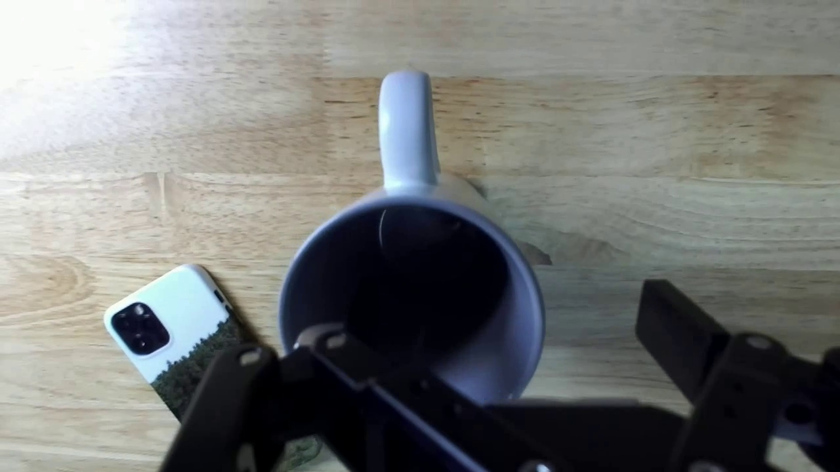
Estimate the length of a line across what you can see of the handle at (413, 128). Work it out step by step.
Actual span ≈ 1.9 cm
Endpoints: (379, 132), (433, 126)
Apparent span = √((433 - 379)² + (132 - 126)²) = 54 px
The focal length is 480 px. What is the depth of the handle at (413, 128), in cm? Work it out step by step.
Distance from the camera = focal length × actual span / apparent span = 480 × 1.9 / 54 = 16.9 cm
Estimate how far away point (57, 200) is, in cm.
28.5
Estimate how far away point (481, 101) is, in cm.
25.3
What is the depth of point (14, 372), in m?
0.320
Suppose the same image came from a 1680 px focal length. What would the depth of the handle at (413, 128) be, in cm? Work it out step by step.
Distance from the camera = focal length × actual span / apparent span = 1680 × 1.9 / 54 = 59.1 cm
